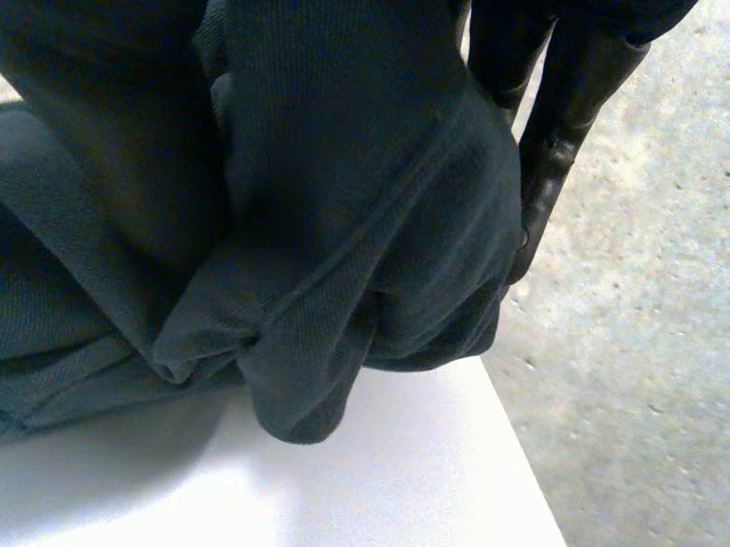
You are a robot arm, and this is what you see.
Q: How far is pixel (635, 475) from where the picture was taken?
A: 577 millimetres.
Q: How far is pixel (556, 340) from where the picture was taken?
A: 528 millimetres.
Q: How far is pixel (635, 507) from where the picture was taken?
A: 592 millimetres.
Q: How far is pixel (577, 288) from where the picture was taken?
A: 509 millimetres.
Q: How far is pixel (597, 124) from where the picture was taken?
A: 464 millimetres.
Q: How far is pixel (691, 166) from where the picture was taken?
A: 467 millimetres.
